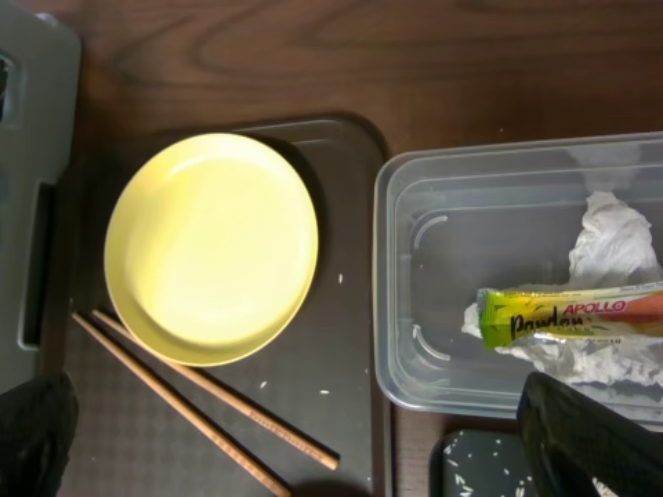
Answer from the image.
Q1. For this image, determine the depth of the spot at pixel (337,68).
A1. About 37.3 cm from the camera.

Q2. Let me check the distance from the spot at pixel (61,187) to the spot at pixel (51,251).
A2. Close to 6.2 cm.

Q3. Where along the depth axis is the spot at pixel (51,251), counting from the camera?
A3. 39.2 cm, roughly.

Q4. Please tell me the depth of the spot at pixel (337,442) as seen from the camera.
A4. 32.4 cm from the camera.

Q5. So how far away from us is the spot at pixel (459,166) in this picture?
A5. Approximately 24.4 cm.

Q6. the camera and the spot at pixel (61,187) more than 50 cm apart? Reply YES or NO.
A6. NO

